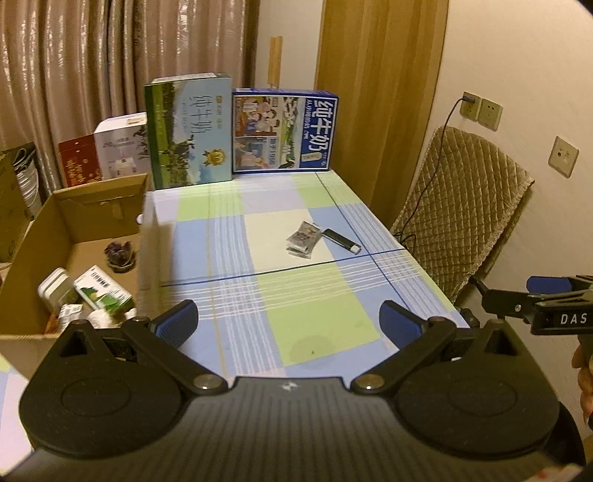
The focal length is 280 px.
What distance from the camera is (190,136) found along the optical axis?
600 mm

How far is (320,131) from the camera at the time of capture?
2.371 feet

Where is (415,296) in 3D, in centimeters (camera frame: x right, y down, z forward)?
(22.2, 10.8, 44.6)

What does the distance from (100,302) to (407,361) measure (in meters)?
0.415

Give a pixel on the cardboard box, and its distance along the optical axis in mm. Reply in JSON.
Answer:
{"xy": [79, 237], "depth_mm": 457}

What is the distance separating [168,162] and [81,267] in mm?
329

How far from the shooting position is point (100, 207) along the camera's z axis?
1.450ft

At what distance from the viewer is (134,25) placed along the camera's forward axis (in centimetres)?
96.4

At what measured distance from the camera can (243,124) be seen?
2.189 feet

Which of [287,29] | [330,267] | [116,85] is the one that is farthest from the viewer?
[116,85]

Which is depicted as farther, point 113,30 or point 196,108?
point 113,30

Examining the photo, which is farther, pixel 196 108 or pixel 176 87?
pixel 196 108

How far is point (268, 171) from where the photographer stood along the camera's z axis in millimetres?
766

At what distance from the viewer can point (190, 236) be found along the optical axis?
52.5cm

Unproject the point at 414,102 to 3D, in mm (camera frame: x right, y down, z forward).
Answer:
(469, -498, 875)

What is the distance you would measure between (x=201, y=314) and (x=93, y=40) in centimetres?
156.2

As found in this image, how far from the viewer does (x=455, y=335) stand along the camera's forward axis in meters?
0.079

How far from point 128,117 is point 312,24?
0.596 metres
